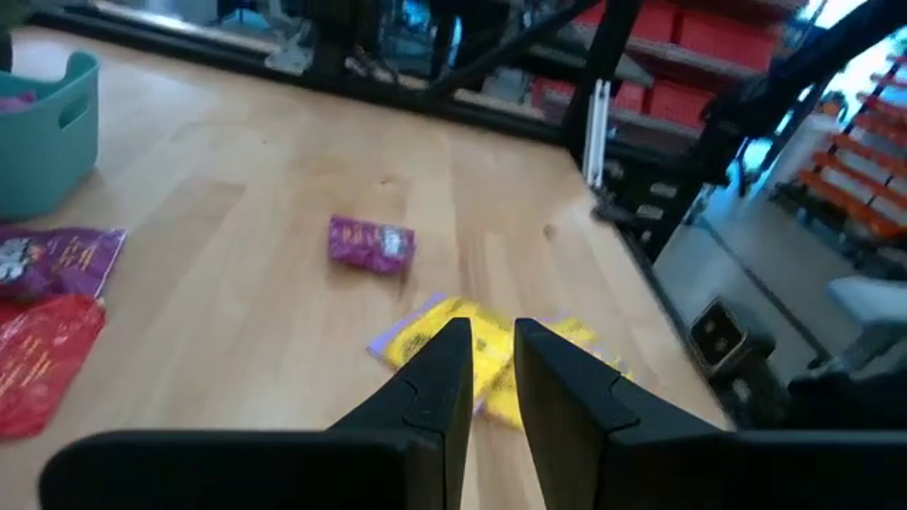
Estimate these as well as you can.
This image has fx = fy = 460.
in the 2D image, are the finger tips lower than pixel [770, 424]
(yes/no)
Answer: No.
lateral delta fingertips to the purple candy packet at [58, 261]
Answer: 23.9 centimetres to the left.
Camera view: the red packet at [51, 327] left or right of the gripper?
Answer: Left.
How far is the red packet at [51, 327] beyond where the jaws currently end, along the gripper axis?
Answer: Around 10.7 centimetres.
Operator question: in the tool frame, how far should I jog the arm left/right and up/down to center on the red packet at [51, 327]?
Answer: 21.6 centimetres to the left / 5.5 centimetres down.
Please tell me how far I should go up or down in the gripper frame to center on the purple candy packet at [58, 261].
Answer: 3.4 centimetres down.
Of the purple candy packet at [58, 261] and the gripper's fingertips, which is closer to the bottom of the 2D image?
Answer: The gripper's fingertips.
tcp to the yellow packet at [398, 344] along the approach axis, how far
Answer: Around 15.7 centimetres.
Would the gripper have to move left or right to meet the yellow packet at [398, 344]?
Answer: Left.
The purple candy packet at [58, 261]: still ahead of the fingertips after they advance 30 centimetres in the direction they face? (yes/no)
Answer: No.
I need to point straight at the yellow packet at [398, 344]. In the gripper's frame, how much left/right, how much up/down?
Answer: 4.7 centimetres to the left / 9.3 centimetres down.
